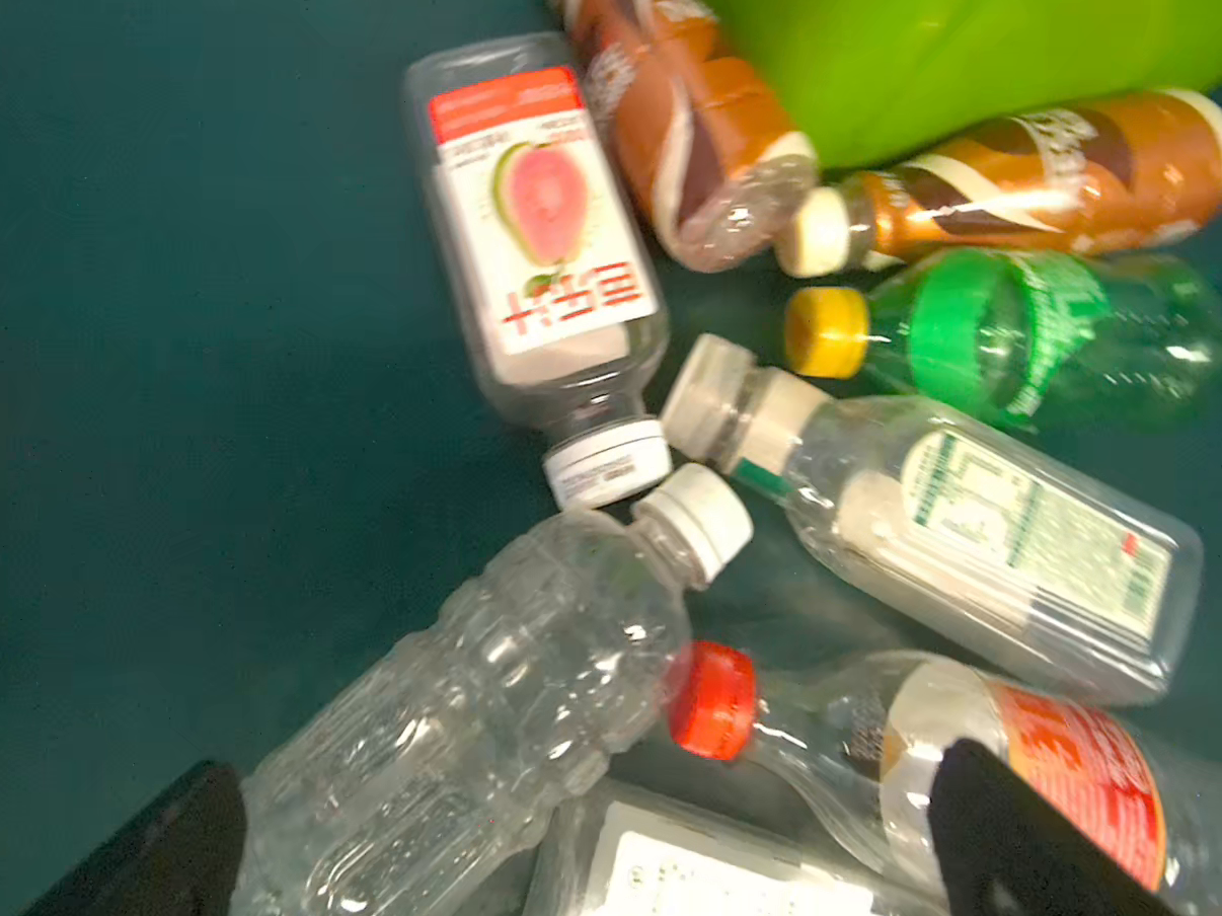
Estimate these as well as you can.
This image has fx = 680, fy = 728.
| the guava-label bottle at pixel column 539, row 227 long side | 156 mm |
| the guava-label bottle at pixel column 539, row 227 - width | 63 mm |
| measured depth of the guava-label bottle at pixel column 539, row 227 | 219 mm |
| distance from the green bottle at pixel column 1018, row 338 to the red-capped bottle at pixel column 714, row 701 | 145 mm |
